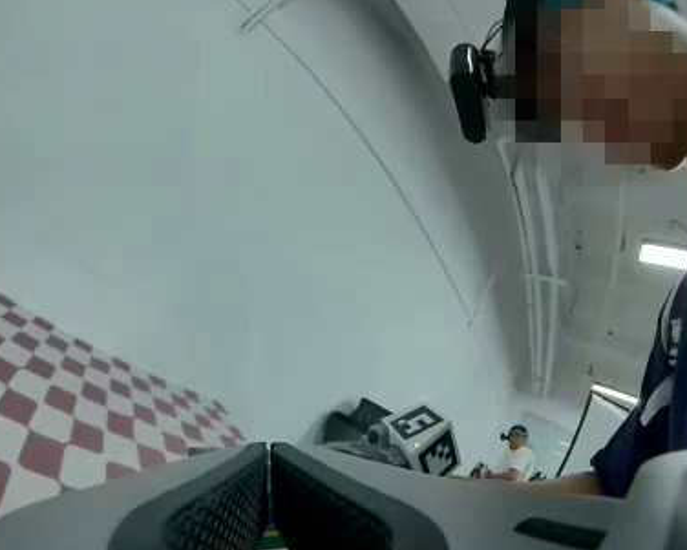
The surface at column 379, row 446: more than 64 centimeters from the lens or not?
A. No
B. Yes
A
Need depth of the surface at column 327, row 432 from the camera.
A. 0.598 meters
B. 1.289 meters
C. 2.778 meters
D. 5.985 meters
B
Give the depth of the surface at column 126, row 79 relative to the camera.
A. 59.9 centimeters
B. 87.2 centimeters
A
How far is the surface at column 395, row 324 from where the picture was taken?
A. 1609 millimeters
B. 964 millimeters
A
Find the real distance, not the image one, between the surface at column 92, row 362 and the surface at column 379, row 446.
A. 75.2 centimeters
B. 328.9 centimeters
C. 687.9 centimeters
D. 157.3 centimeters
A
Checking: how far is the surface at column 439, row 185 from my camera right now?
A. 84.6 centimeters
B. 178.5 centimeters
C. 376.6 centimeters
B
